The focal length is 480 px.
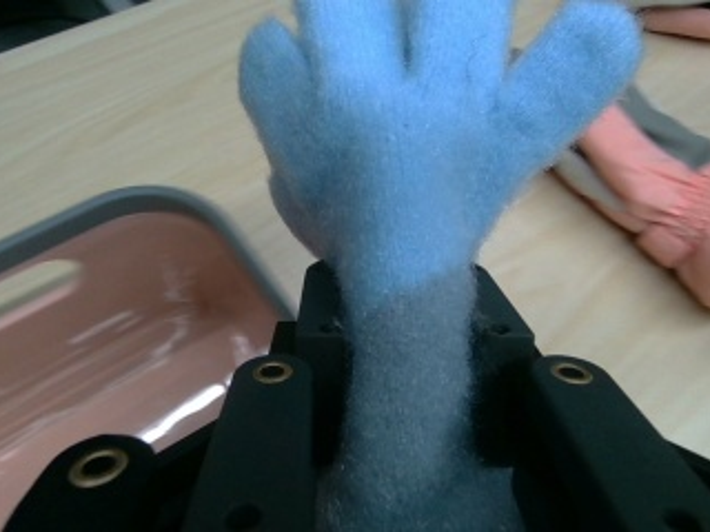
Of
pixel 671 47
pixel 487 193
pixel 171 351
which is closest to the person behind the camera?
pixel 487 193

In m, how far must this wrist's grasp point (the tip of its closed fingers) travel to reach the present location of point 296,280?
0.154

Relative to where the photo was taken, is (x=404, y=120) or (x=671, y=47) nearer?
(x=404, y=120)

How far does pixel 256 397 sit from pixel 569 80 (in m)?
0.079

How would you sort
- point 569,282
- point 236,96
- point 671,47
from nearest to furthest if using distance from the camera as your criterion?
point 569,282, point 236,96, point 671,47

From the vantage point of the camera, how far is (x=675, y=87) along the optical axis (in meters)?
0.367

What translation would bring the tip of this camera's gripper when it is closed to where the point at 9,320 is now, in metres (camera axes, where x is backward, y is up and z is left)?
(-0.072, -0.015, 0.144)

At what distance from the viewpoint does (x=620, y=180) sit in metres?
0.265

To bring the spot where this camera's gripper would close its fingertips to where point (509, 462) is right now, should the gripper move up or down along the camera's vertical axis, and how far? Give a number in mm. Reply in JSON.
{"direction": "down", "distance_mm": 26}

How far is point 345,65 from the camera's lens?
0.090 metres

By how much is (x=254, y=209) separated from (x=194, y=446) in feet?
0.740

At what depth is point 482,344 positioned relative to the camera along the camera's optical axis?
0.080 meters

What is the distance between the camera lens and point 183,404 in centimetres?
22.4

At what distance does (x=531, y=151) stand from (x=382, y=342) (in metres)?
0.047

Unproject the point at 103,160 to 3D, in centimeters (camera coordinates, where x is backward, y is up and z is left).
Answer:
(-29.3, 6.5, 15.5)

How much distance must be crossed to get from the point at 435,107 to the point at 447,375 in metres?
0.049

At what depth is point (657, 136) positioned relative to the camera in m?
0.284

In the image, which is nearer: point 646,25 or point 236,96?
point 236,96

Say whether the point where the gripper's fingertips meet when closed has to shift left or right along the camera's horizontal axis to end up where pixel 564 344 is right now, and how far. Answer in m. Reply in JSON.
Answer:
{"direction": "right", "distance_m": 0.101}

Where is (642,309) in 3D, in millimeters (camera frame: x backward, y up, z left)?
(-268, -24, -160)

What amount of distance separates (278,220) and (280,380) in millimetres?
216

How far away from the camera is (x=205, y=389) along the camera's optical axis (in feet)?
0.750

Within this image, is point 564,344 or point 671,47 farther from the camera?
point 671,47

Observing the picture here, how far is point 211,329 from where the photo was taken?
242mm

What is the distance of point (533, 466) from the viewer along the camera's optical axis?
7.0cm

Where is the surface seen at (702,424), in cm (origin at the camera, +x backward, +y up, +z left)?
(-23.8, -7.9, -17.2)

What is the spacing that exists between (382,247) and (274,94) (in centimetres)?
3.7
